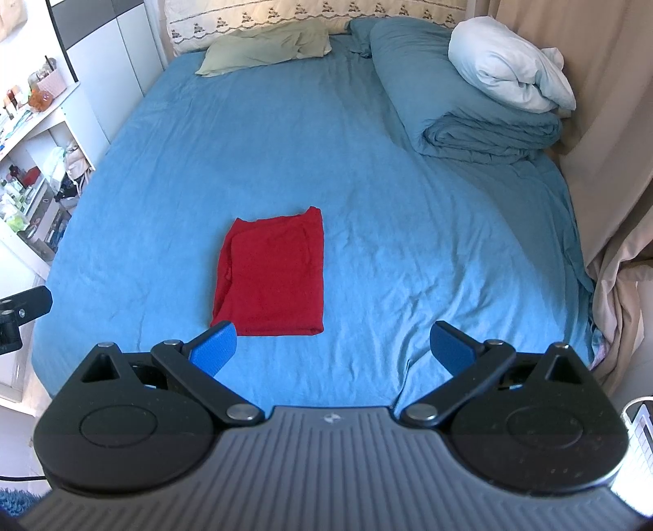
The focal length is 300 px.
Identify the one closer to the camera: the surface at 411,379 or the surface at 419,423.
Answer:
the surface at 419,423
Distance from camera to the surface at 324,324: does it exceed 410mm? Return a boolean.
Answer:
true
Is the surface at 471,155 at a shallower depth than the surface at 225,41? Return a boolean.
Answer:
true
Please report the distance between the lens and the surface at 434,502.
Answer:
36mm
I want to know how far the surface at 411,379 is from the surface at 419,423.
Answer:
487mm
